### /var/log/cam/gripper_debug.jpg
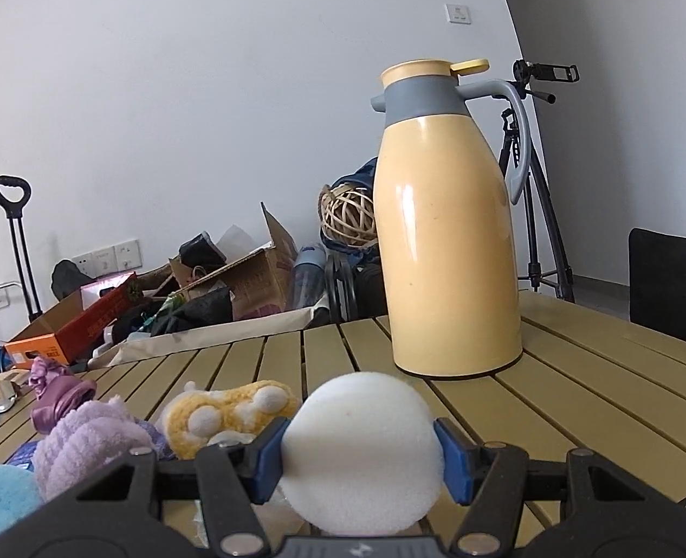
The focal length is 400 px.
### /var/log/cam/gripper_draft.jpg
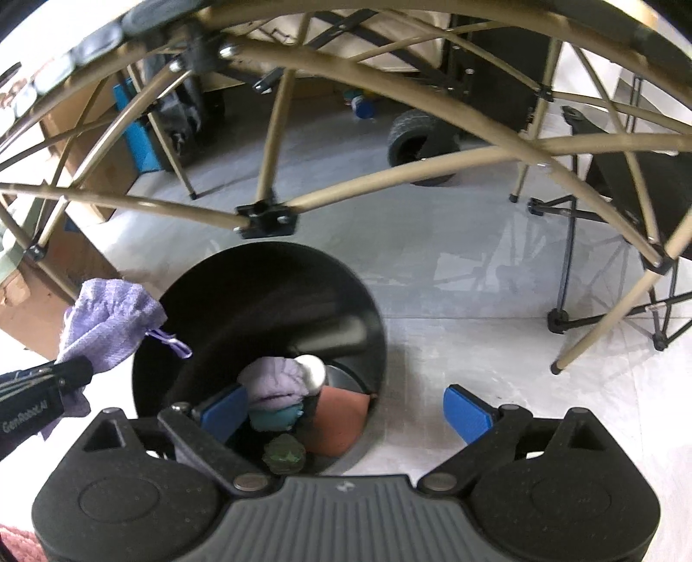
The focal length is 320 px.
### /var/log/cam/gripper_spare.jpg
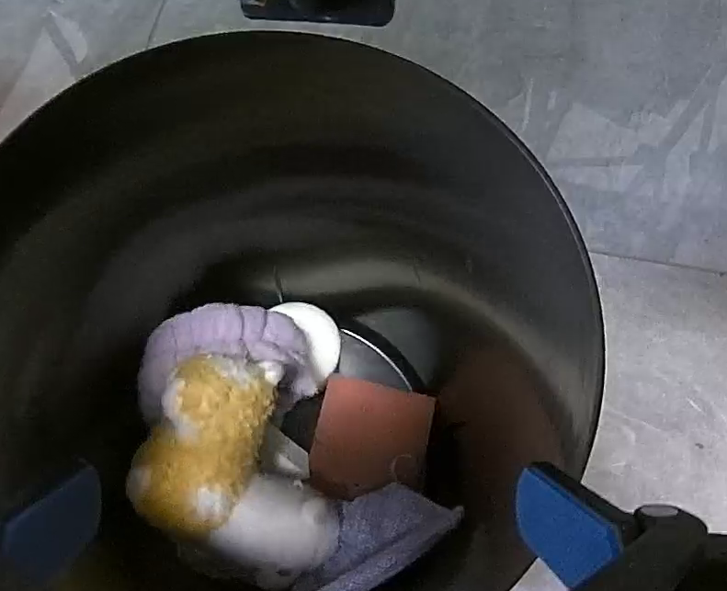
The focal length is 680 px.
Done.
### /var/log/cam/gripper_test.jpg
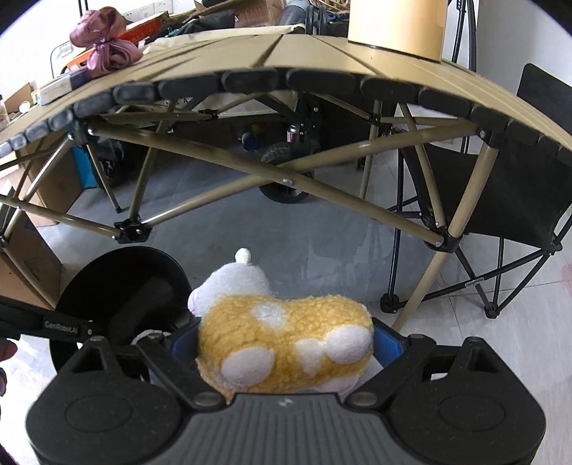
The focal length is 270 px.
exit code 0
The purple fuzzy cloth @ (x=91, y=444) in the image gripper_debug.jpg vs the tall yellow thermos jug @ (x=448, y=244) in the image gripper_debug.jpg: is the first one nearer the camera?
yes
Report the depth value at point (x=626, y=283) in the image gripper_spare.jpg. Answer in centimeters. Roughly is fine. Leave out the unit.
50
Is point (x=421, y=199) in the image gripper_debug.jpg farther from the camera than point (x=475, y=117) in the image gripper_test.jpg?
yes
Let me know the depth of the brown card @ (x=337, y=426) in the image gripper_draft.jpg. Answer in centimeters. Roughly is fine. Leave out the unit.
43
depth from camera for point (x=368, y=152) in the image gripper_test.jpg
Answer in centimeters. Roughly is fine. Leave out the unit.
22
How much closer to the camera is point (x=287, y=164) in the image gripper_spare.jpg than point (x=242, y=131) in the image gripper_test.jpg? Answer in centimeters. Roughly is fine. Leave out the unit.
76
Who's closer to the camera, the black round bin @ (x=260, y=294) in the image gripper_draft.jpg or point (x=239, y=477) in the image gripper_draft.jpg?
point (x=239, y=477) in the image gripper_draft.jpg
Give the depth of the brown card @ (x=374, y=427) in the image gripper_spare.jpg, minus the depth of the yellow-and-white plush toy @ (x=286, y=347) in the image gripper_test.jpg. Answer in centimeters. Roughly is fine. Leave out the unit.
32
